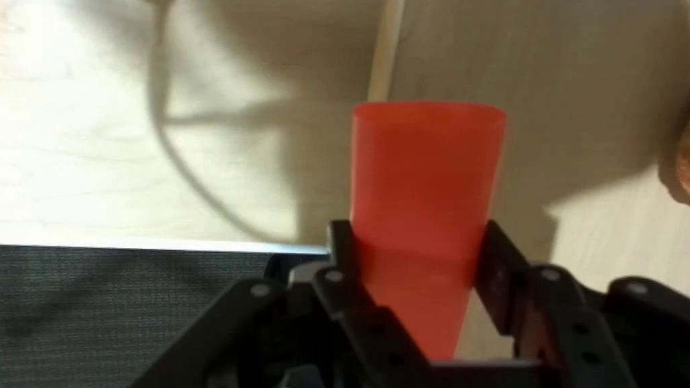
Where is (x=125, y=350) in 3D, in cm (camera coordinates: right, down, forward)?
(-51.8, 36.9, 114.2)

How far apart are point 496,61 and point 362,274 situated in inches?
4.96

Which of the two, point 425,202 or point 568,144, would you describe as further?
point 568,144

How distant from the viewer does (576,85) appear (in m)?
0.24

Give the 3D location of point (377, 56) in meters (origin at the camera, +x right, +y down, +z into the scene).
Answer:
(0.015, -0.066, 0.241)

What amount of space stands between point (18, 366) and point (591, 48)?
1.30 metres

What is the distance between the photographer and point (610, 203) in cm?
27.7

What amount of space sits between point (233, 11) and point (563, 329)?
22.9 cm

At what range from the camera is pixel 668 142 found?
0.27 m

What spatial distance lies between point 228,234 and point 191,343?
0.733 ft

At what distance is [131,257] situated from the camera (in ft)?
3.46

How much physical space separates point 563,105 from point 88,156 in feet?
0.83

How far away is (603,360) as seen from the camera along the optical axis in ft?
0.29

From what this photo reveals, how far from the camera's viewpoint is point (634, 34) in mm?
237

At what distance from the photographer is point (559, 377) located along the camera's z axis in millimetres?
89

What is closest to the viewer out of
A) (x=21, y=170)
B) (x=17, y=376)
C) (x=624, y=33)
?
(x=624, y=33)

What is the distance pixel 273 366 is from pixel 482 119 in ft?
0.28

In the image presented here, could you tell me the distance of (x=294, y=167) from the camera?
0.31 metres

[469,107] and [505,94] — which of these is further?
[505,94]

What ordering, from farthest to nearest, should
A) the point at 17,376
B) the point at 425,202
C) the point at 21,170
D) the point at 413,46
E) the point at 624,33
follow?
the point at 17,376 → the point at 21,170 → the point at 624,33 → the point at 413,46 → the point at 425,202

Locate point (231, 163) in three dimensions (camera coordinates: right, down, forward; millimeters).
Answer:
(-69, -18, 297)

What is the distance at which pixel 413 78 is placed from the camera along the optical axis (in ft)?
0.73

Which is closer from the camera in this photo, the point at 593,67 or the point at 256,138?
the point at 593,67
